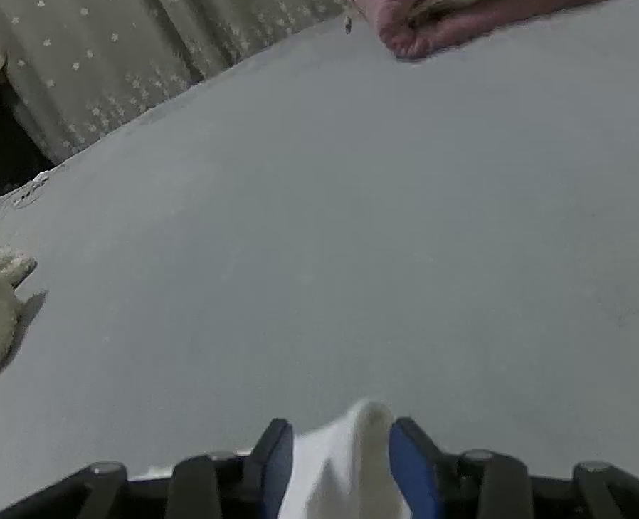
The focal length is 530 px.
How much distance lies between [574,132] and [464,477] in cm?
30.4

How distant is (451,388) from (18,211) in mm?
1265

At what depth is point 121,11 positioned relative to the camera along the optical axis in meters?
2.006

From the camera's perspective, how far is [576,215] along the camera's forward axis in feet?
0.850

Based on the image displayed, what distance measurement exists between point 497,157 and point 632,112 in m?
0.106

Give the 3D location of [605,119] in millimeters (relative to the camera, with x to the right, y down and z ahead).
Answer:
(196, -102, 320)

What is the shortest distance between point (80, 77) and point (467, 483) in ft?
8.235

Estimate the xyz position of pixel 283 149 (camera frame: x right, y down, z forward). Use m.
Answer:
(-0.038, -0.117, 0.553)

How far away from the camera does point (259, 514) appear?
0.088 meters

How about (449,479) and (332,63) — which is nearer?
(449,479)

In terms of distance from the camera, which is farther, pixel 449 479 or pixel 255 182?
pixel 255 182

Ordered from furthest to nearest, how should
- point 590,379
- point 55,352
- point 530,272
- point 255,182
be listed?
1. point 255,182
2. point 55,352
3. point 530,272
4. point 590,379

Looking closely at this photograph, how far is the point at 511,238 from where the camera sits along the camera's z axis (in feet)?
0.887

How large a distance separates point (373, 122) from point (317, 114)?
0.118 metres

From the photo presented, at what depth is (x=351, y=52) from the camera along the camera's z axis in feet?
2.614

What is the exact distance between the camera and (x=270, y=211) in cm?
44.1

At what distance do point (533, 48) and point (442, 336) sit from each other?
1.290ft

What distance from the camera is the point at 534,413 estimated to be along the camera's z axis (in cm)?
18.3

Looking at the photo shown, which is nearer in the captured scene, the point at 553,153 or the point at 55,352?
the point at 553,153

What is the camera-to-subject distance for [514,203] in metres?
0.295

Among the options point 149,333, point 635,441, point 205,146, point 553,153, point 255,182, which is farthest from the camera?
point 205,146

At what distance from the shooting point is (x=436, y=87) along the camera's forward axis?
505mm

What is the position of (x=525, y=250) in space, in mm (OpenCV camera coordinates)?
(106, -6, 259)
